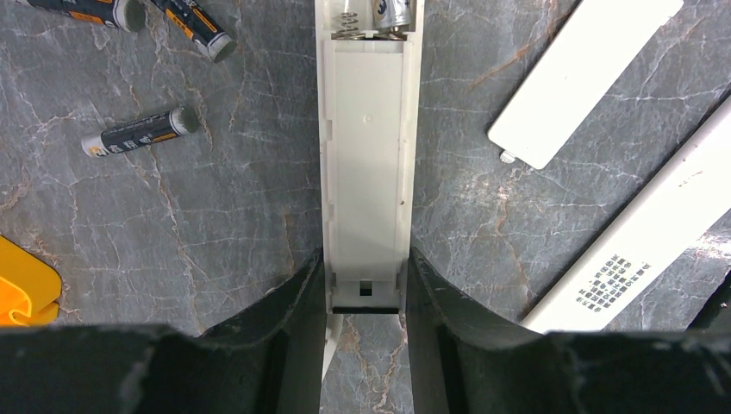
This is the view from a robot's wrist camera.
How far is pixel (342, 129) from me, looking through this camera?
11 cm.
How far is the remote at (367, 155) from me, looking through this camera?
11 cm.
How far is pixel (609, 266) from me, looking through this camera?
14 cm.
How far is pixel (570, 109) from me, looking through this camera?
12 cm.
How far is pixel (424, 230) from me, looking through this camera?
15 cm.
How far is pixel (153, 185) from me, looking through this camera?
15 cm.
